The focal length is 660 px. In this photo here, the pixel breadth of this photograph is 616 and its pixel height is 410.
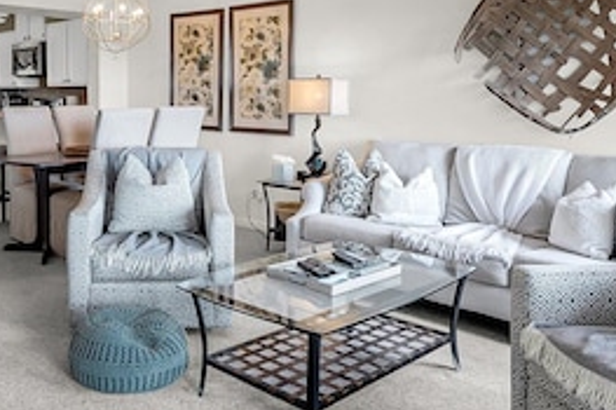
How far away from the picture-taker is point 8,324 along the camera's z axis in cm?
324

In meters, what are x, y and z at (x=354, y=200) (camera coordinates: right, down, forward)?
(0.25, -0.04, 4.08)

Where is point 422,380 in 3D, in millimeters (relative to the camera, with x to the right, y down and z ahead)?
(444, 713, 2966)

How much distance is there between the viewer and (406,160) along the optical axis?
172 inches

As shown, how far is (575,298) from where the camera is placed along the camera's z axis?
93.1 inches

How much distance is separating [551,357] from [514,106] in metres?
2.39

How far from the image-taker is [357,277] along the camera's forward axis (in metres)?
2.76

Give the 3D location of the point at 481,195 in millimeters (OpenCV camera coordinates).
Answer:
(962, -77, 4072)

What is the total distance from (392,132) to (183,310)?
7.26 ft

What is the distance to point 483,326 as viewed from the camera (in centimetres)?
369

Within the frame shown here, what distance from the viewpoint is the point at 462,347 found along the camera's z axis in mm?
3364

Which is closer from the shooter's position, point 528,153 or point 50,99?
point 528,153

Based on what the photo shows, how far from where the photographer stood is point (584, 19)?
157 inches

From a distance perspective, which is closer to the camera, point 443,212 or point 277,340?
point 277,340

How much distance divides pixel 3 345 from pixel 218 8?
11.8ft

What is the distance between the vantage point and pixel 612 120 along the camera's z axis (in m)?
4.02

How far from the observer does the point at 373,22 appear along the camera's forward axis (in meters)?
4.78

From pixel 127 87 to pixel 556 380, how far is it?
5.23m

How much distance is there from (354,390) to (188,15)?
4.22m

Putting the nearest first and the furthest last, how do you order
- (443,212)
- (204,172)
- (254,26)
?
(204,172)
(443,212)
(254,26)

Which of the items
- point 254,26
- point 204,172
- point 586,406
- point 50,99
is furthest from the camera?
point 50,99

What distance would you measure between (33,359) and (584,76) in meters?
3.34

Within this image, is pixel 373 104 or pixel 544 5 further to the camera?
pixel 373 104
